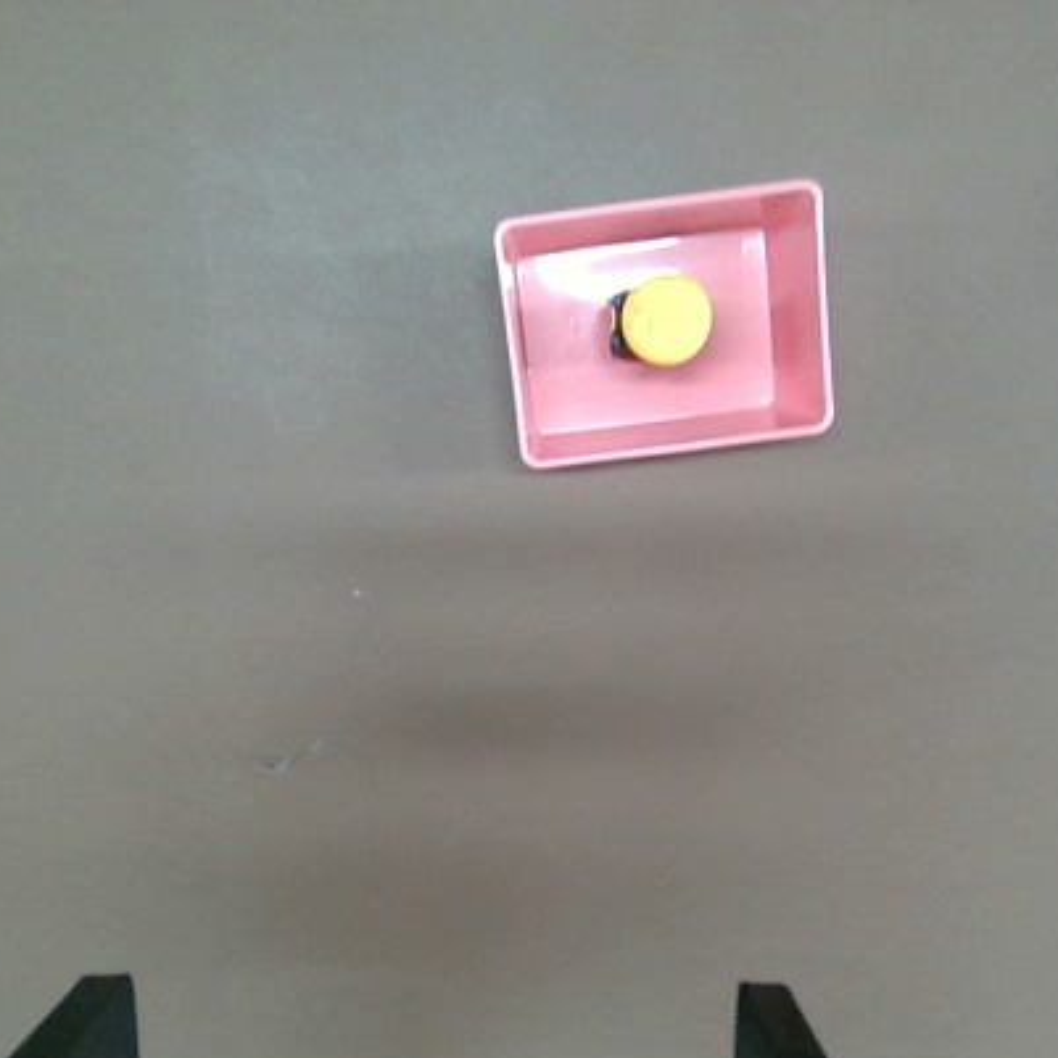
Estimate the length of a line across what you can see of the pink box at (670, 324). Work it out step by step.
True size ≈ 15.1 cm
Opposite edges: (510, 345), (824, 305)
Apparent size = √((824 - 510)² + (345 - 305)²) = 317 px
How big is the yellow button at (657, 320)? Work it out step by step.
True size ≈ 4.0 cm
Opposite edges: (618, 320), (711, 320)
Apparent size = 711 - 618 = 93 px
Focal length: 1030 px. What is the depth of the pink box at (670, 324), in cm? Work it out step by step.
Depth = focal length · true size / apparent size = 1030 · 15.1 / 317 = 49.1 cm
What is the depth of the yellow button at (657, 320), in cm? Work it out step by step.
Depth = focal length · true size / apparent size = 1030 · 4.0 / 93 = 44.3 cm
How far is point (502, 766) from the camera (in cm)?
58.3
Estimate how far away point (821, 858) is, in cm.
59.9
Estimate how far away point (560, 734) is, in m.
0.578
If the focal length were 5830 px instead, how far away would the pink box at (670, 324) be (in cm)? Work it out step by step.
Depth = focal length · true size / apparent size = 5830 · 15.1 / 317 = 277.7 cm
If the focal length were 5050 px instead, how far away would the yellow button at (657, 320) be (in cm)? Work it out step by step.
Depth = focal length · true size / apparent size = 5050 · 4.0 / 93 = 217.2 cm
